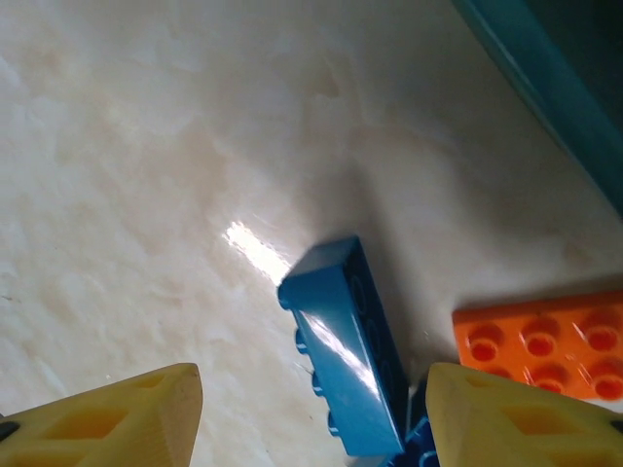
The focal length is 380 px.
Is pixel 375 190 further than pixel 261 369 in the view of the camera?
No

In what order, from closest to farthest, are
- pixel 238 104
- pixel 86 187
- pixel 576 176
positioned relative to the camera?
pixel 576 176 < pixel 238 104 < pixel 86 187

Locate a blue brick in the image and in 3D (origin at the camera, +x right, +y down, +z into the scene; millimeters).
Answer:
[345,355], at (10, 35, 113)

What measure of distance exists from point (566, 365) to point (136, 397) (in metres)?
0.121

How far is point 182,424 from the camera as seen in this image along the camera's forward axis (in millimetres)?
82

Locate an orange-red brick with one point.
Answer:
[540, 346]

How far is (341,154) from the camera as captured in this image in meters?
0.128

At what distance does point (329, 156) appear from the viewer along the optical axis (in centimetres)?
13.0

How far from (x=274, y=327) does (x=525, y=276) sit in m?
0.093

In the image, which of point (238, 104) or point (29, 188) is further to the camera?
point (29, 188)

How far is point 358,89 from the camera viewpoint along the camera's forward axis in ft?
0.399

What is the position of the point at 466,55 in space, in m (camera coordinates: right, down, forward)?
(0.045, -0.053, 0.111)

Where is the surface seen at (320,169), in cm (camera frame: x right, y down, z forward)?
(0.3, -2.3, 13.2)

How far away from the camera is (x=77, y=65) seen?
0.147 meters

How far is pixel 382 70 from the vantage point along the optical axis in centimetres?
11.8

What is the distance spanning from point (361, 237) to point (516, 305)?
55mm

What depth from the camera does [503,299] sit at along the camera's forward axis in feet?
0.416

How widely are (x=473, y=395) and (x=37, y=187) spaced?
0.617 feet

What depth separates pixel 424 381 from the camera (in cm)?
14.1
